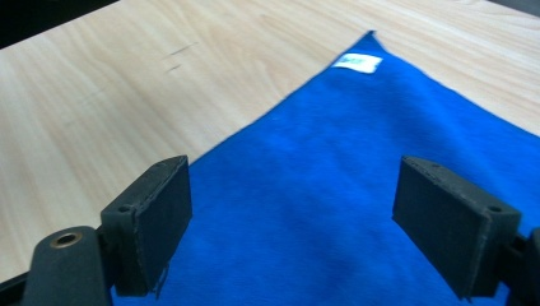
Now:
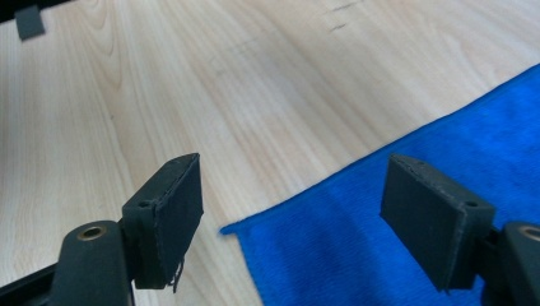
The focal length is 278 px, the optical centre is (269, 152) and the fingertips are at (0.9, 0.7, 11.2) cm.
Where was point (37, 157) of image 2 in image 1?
out of view
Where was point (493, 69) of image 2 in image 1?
[288, 82]
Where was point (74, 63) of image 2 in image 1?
out of view
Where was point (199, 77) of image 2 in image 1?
[49, 131]
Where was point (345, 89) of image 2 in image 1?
[173, 119]
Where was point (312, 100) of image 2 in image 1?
[145, 132]
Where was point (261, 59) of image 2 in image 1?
[106, 106]
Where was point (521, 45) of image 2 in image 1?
[309, 60]
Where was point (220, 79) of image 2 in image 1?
[69, 129]
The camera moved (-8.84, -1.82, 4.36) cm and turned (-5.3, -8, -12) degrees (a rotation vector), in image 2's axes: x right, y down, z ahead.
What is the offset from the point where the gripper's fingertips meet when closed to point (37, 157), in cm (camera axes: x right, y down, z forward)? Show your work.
Match in image 1: out of view, so can't triangulate
Depth by eye ≈ 17.8 cm
Right of the camera = (x - centre x) * depth / focal length = (37 - 269) * 17.8 / 278 = -14.9 cm
Down from the camera = (y - centre y) * depth / focal length = (157 - 152) * 17.8 / 278 = 0.3 cm
Offset = (right, down, depth) - fingertips = (-14.9, 0.3, 17.8) - (0.9, 0.7, 11.2) = (-15.8, -0.4, 6.6) cm
Would the fingertips close on that exact spot? no
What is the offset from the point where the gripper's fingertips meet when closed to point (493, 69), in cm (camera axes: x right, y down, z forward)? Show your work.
Match in image 1: (288, 82)
Lens distortion: small
Without the rotation = (288, 82) rotated by (5.3, 8, 12) degrees = (346, 62)
Parallax in x = 346 - 493 = -147 px
Pixels from centre = 346 - 269 = 77 px
Depth = (focal length * move right - pixels from centre * move ahead) / parallax = (278 * (-8.84) - 77 * 4.36) / (-147) = (-2457.52 - 335.72) / (-147) = -2793.24 / (-147) = 19.0 cm
Right of the camera ≈ 15.5 cm
Down from the camera ≈ -5.8 cm
Offset = (right, down, depth) - fingertips = (15.5, -5.8, 19.0) - (0.9, 0.7, 11.2) = (14.6, -6.5, 7.8) cm
Would the fingertips close on that exact spot? no
